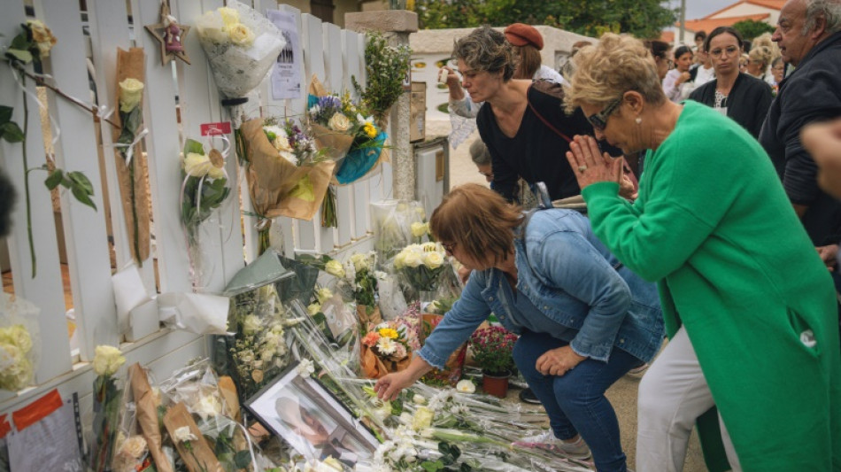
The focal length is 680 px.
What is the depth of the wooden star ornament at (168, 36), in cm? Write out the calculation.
Opposite edges: (160, 2), (190, 64)
Real span ≈ 26.8 cm
Span in the image = √((190 - 160)² + (64 - 2)²) = 69 px
Distance from the camera = focal length · real span / span in the image = 680 · 26.8 / 69 = 264.1 cm
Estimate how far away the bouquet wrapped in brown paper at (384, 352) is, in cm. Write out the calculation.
Opposite edges: (384, 321), (384, 375)
Real span ≈ 28.6 cm
Span in the image = 375 - 321 = 54 px
Distance from the camera = focal length · real span / span in the image = 680 · 28.6 / 54 = 360.1 cm
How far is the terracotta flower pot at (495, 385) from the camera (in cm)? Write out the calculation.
Opposite edges: (482, 385), (508, 385)
Real span ≈ 14.8 cm
Span in the image = 508 - 482 = 26 px
Distance from the camera = focal length · real span / span in the image = 680 · 14.8 / 26 = 387.1 cm
